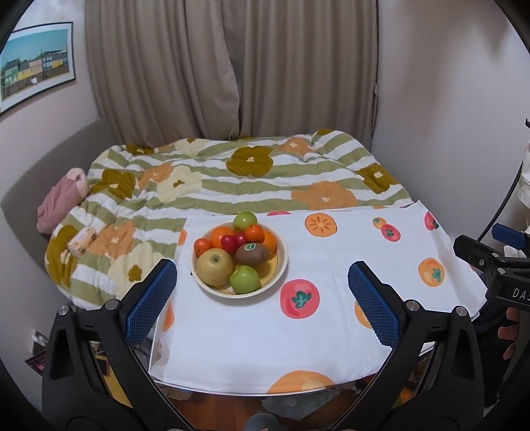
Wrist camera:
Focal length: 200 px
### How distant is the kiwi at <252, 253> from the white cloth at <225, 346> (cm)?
Approximately 17.5 cm.

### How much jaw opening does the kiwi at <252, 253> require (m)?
Approximately 0.042 m.

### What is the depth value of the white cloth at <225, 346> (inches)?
Approximately 10.9 in.

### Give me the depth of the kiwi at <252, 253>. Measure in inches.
Approximately 13.9 in.

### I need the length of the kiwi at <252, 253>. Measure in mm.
Approximately 61 mm.

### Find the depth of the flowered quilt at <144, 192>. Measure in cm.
Approximately 91.7 cm.

